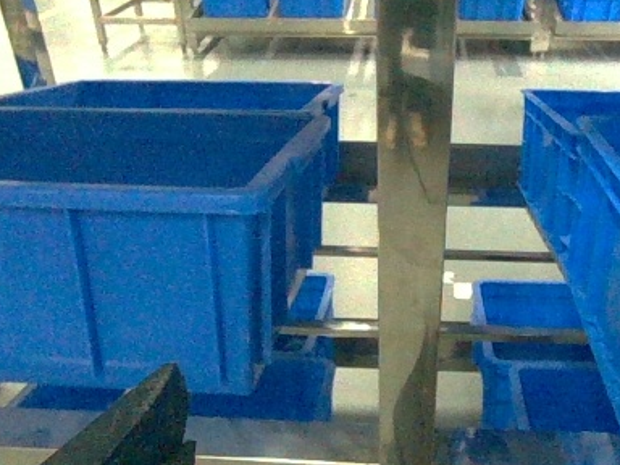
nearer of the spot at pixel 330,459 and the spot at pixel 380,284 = The spot at pixel 380,284.
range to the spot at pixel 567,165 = 0.704 m.
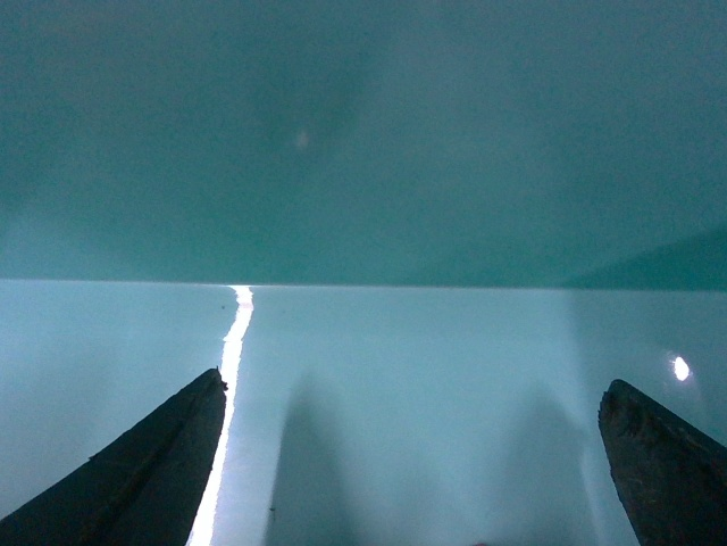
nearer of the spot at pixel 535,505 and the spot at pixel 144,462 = The spot at pixel 144,462.
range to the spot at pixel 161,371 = 0.128 m.
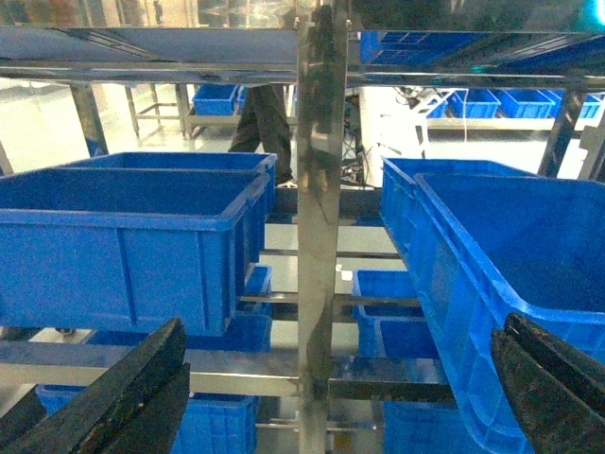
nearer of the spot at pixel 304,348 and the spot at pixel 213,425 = The spot at pixel 304,348.
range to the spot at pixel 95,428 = 0.064 m.
